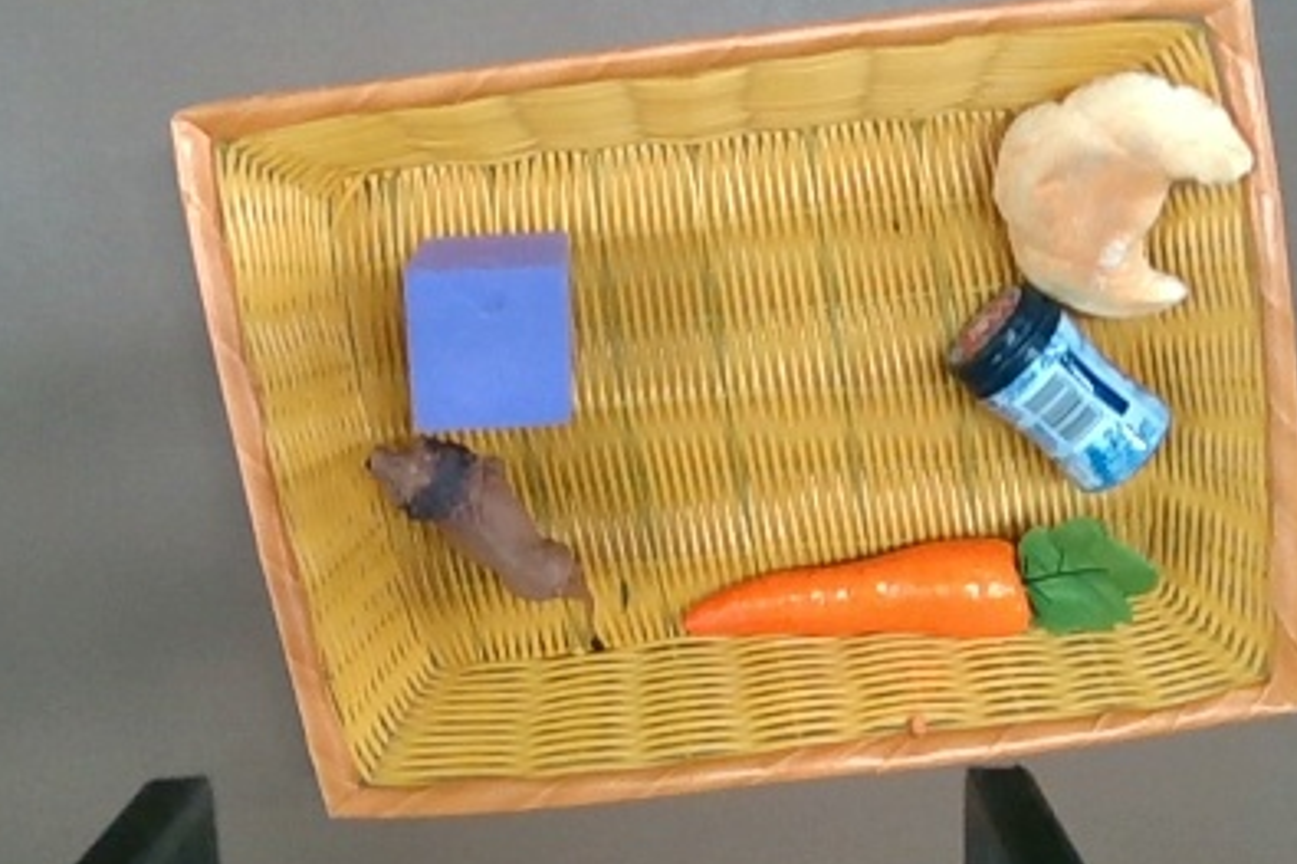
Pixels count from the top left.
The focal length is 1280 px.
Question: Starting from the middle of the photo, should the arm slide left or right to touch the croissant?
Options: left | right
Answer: right

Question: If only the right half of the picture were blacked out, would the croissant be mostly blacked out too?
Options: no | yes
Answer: yes

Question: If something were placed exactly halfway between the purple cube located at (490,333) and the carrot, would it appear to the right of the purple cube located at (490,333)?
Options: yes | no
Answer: yes

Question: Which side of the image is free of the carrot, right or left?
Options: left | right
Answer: left

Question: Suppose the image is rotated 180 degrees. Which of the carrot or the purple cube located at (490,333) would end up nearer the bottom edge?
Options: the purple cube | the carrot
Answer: the purple cube

